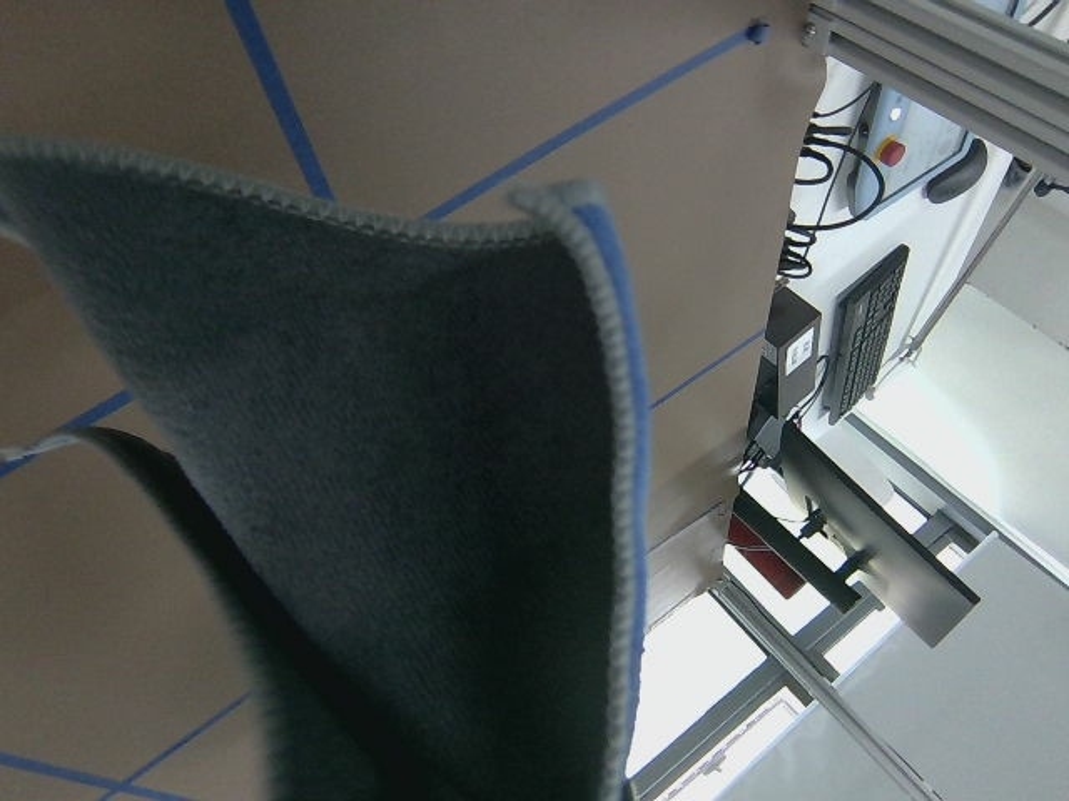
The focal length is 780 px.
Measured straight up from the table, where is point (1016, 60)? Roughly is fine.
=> Roughly 6in.
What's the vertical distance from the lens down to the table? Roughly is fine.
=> Roughly 14in.
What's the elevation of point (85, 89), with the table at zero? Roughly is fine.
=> Roughly 0in.
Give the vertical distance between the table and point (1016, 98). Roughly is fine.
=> Roughly 7in.
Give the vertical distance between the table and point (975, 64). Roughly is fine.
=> Roughly 5in.
